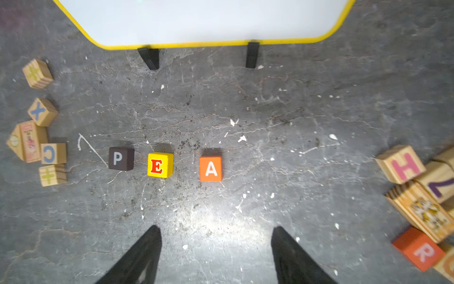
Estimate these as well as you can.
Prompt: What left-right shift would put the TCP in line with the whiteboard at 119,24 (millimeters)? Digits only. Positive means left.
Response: 118

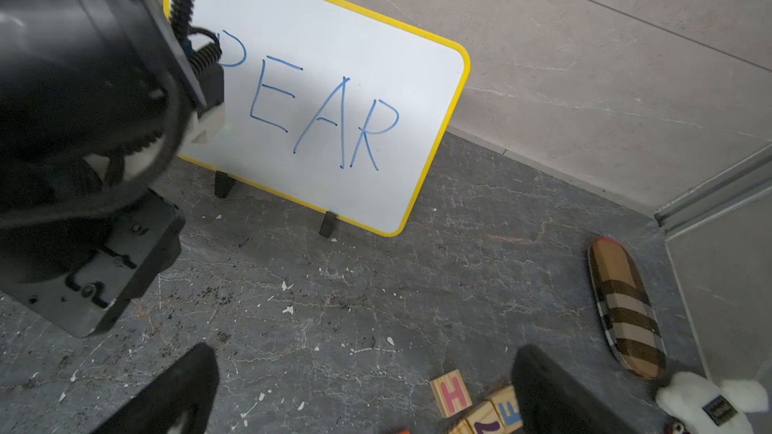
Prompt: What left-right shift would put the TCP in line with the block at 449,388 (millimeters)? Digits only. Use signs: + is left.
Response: -75

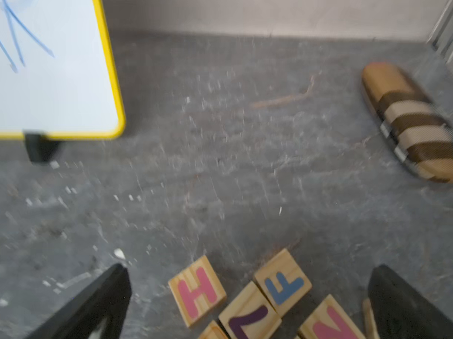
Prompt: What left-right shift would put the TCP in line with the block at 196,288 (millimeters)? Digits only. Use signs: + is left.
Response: 40

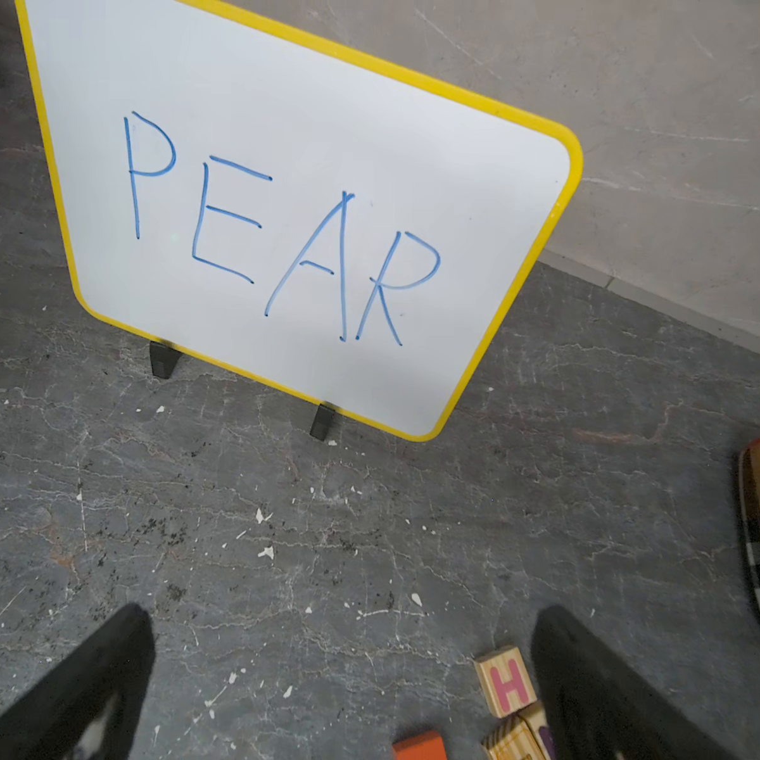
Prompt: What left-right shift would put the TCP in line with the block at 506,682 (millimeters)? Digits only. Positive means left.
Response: -101

